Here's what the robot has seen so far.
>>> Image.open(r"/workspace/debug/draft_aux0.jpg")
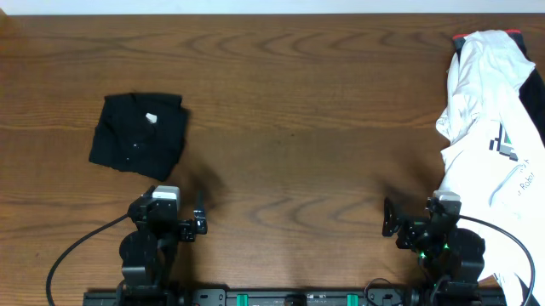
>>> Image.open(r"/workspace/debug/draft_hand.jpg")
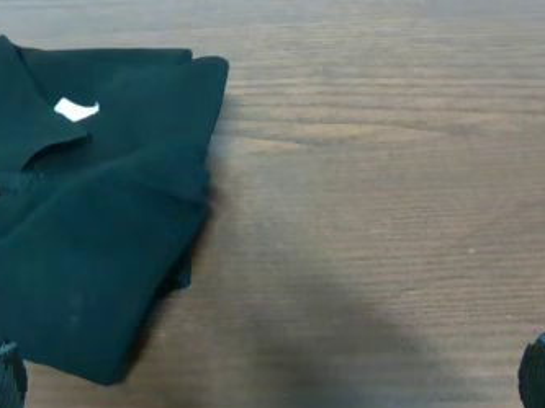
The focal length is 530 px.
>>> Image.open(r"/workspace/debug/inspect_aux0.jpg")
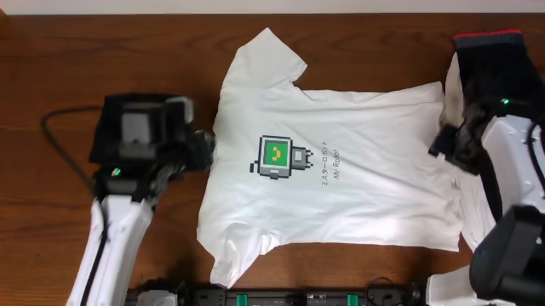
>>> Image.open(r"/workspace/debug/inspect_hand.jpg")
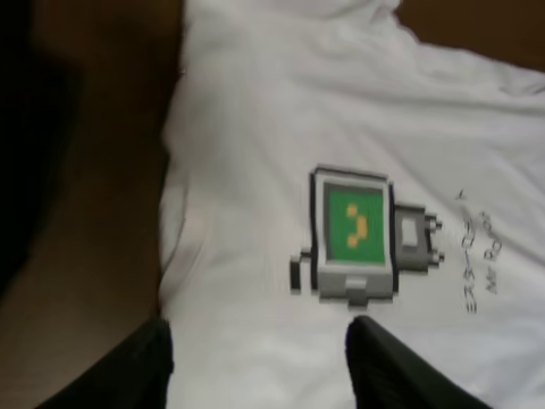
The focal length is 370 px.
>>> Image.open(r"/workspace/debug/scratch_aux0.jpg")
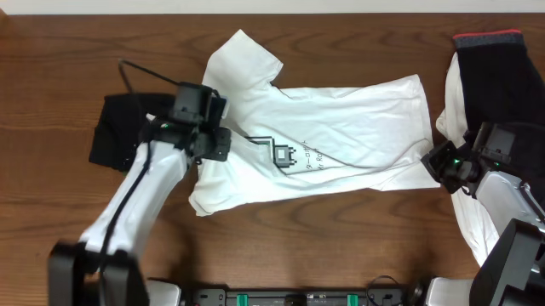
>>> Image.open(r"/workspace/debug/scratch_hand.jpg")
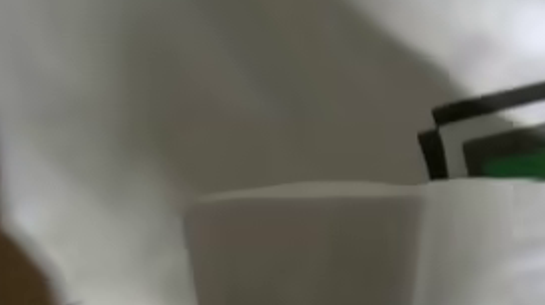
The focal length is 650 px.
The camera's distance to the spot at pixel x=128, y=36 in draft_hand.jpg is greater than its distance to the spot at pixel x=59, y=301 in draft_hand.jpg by 19 centimeters.
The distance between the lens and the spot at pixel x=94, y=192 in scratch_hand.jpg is 18 centimeters.
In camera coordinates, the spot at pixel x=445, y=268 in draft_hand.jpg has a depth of 26 centimeters.
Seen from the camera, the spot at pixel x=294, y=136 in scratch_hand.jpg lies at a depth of 19 centimeters.
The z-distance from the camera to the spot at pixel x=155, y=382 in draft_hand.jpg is 23 centimeters.
